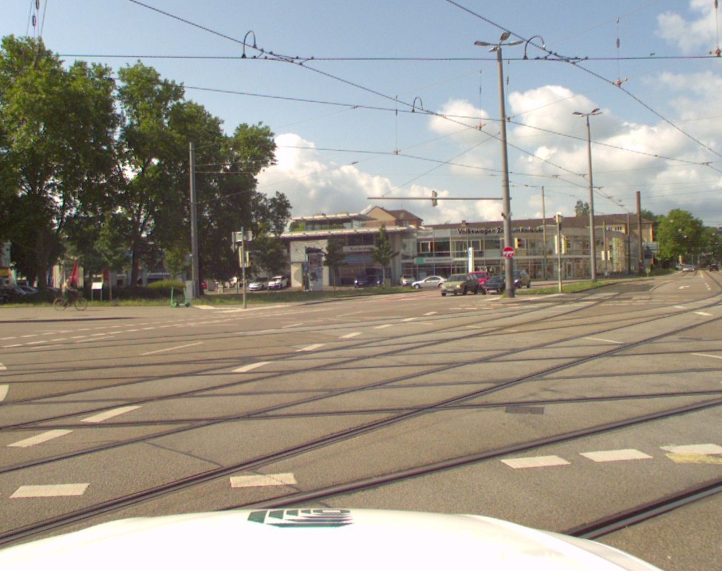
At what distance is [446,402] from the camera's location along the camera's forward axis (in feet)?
25.2

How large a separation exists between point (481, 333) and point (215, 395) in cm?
951

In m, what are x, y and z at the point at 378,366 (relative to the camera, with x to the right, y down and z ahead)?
(0.20, 1.33, 10.59)

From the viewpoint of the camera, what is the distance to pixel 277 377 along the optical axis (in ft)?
31.4

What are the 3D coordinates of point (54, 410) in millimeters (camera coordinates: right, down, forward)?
(-3837, 1536, 7430)

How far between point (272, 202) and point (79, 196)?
18.5 metres

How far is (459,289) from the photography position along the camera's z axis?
41801 millimetres

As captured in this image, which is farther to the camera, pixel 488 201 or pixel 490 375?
pixel 488 201

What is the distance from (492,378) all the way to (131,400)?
5010mm

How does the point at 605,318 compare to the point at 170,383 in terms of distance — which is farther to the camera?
the point at 605,318

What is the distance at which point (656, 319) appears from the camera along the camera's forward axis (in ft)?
61.8

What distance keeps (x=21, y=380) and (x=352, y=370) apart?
18.0ft

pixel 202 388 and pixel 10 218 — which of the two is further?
pixel 10 218

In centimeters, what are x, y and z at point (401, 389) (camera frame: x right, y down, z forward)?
(47, 134, 839)

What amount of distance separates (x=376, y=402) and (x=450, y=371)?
8.37ft

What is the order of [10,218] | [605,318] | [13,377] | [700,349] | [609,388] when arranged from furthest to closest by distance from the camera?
[10,218] > [605,318] > [700,349] > [13,377] > [609,388]

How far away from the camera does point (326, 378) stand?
9.41 metres

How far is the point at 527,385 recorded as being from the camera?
8.60 m

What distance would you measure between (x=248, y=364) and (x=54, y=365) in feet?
13.3

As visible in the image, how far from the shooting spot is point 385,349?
42.7 ft

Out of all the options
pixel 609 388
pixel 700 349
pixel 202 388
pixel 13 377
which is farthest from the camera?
pixel 700 349

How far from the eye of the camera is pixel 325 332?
689 inches

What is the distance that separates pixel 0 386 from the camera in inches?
368
